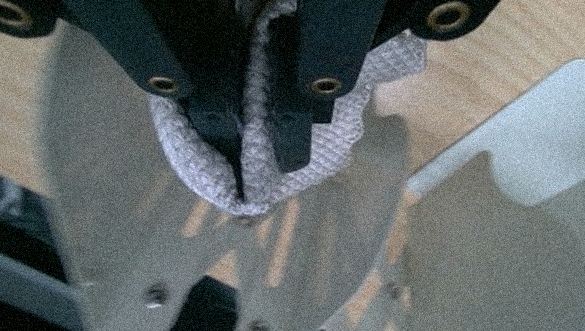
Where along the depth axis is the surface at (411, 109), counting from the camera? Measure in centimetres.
~23.8 cm
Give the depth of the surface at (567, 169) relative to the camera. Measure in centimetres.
~24.3 cm
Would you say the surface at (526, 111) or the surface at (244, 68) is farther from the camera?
the surface at (526, 111)
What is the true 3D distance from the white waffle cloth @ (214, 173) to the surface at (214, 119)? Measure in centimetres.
~1.8 cm
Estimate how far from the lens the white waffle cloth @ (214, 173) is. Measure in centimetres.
~9.3 cm
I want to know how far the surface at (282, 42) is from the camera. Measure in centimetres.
~8.0 cm
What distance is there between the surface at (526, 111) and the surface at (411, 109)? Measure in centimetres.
~7.0 cm
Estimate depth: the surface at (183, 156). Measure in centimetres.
~9.2 cm
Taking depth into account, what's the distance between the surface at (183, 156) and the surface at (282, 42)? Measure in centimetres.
~3.8 cm
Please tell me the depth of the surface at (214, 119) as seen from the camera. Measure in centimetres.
~8.1 cm
